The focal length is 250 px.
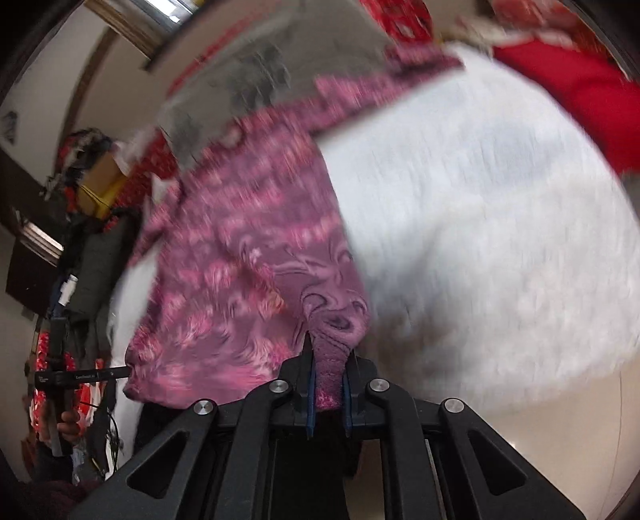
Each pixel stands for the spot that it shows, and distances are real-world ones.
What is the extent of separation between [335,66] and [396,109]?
0.208m

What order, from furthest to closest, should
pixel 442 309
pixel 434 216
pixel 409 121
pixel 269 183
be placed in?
pixel 269 183
pixel 409 121
pixel 434 216
pixel 442 309

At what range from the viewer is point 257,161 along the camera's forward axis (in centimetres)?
37.6

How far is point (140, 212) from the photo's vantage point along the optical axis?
0.753 meters

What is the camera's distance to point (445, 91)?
0.252 m

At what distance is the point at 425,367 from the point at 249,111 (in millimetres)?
560

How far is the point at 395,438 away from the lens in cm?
5.0

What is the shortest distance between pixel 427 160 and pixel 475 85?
19.2 centimetres

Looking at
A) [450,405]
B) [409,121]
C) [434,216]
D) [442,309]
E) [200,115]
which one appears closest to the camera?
[450,405]

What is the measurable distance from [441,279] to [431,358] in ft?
0.201

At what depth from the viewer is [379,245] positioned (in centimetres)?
21.3

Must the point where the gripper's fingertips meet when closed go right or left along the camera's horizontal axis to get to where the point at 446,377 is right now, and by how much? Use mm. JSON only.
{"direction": "right", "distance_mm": 85}

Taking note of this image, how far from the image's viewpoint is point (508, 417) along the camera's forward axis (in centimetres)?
11.0

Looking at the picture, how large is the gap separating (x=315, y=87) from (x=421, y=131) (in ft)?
0.945

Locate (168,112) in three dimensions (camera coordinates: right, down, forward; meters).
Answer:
(-0.427, -0.439, 0.475)

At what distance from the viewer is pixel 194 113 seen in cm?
46.0

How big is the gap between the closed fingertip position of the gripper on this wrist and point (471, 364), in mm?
106

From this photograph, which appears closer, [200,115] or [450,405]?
[450,405]

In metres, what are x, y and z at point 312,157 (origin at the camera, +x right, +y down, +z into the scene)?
(-0.014, -0.154, 0.309)

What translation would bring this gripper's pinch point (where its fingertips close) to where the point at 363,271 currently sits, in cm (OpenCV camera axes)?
(3.4, -3.7, 8.3)

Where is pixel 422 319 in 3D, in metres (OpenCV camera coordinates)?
(0.074, 0.036, 0.173)

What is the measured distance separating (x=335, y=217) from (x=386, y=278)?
8.1 centimetres

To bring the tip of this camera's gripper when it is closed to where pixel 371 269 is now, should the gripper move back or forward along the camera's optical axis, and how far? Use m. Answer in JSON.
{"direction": "forward", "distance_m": 0.080}

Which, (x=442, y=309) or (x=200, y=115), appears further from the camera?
(x=200, y=115)

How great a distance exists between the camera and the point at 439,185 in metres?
0.205

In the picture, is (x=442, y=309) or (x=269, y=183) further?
(x=269, y=183)

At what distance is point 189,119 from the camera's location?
47.1 cm
